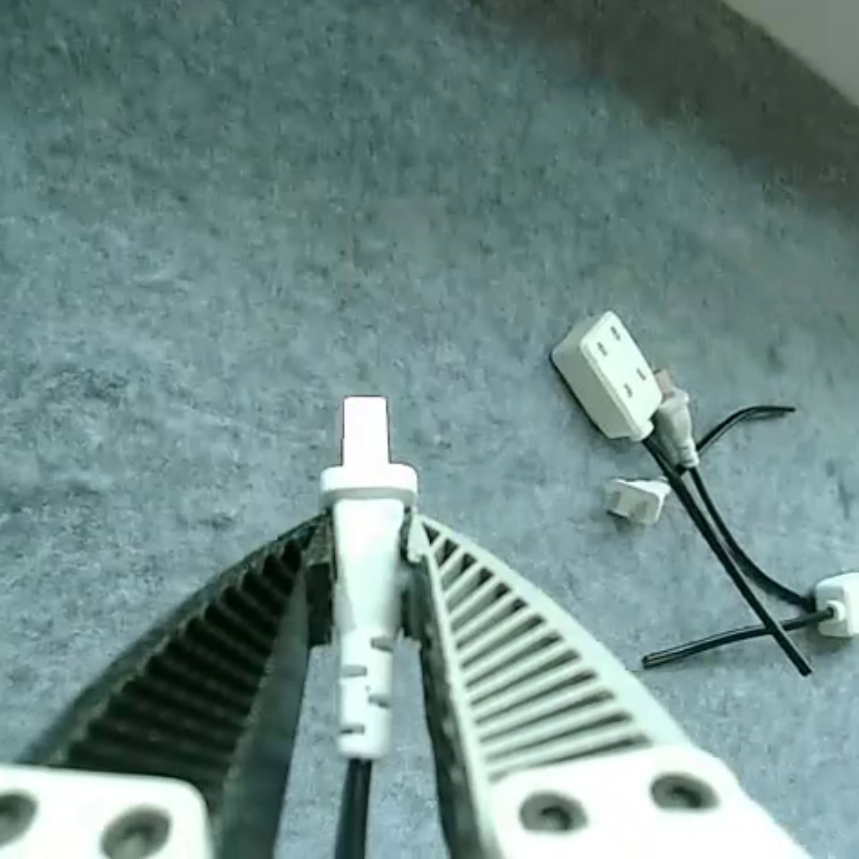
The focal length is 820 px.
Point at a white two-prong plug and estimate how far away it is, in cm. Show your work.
Location: (858, 600)
Edges: (853, 573), (853, 635)
Span in the image = 635 - 573 = 62 px
Real span ~ 3.2 cm
Depth = focal length * real span / span in the image = 820 * 3.2 / 62 = 42.3 cm
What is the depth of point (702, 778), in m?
0.076
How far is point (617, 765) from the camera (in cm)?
7.9
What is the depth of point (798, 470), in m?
0.456
